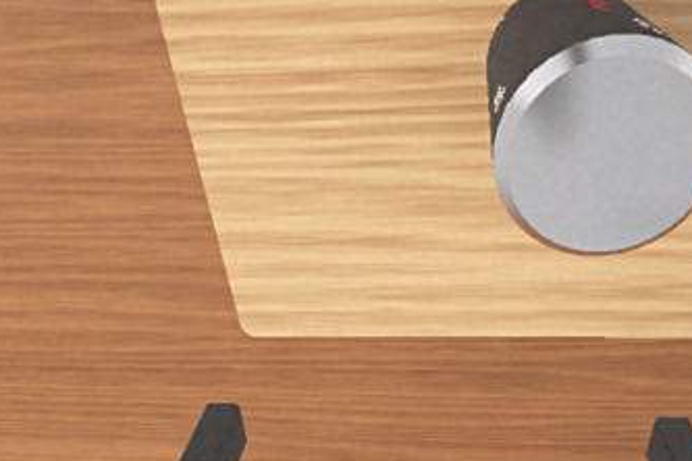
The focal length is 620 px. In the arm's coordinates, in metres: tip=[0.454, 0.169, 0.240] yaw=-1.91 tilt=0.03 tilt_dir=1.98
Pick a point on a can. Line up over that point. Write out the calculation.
Can: at (597, 121)
Going straight down, the gripper lands at: (461, 104)
Gap right in the image: about 0.039 m
Gap up in the image: about 0.032 m (measured in the arm's xy plane; from this camera angle, the point appears below the landing spot)
Image right, in the arm's axes = (cos(yaw), sin(yaw)) = (cos(-1.91), sin(-1.91)) = (-0.333, -0.943)
Image up, in the arm's axes = (-sin(yaw), cos(yaw)) = (0.943, -0.333)
Move = gap right * image right + gap up * image up = 0.039 * (-0.333, -0.943) + 0.032 * (0.943, -0.333) = (0.017, -0.047) m
New position = tip + move = (0.454, 0.169) + (0.017, -0.047) = (0.471, 0.122) m
Distance to move = sqrt(0.017^2 + (-0.047)^2) = 0.050 m
Lined up already (within 0.02 m)? 0.050 >= 0.02, so no
